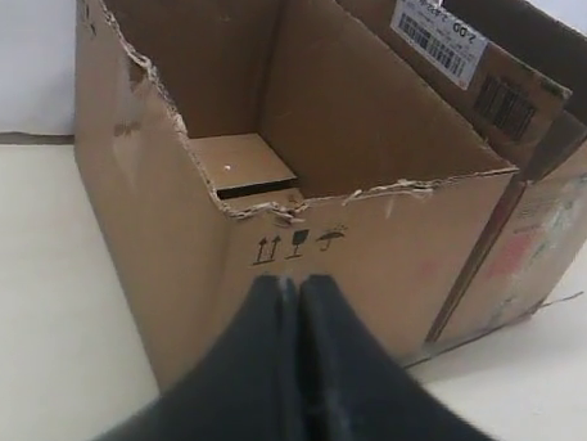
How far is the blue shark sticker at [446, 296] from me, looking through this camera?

I don't see the blue shark sticker anywhere in the frame.

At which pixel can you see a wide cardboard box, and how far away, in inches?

[406, 255], 16.9 inches

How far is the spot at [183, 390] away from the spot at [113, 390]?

15.9 inches

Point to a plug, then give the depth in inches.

I can't spot any plug.

